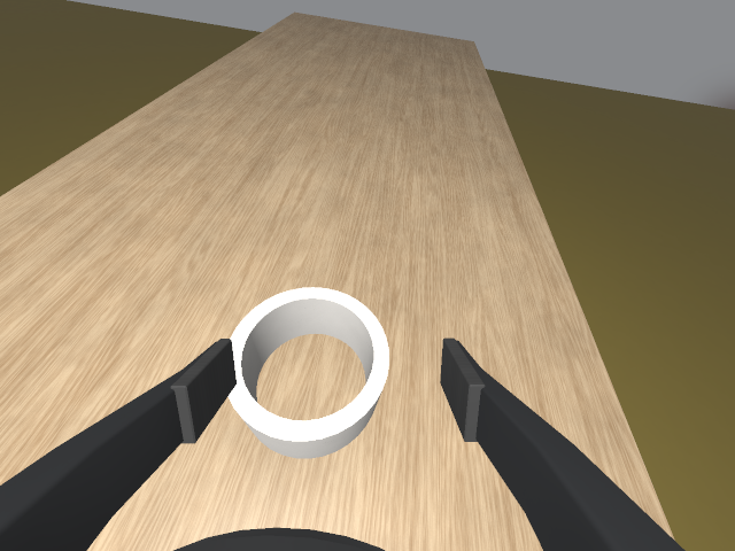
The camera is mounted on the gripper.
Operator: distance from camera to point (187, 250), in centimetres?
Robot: ~27.9 cm.
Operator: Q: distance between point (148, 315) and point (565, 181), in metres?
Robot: ~2.373 m.
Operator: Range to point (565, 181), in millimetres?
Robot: ~1977 mm.
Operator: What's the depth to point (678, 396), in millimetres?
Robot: ~1070 mm.
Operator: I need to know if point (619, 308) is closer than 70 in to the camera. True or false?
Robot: True.
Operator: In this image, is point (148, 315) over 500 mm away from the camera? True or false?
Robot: False.
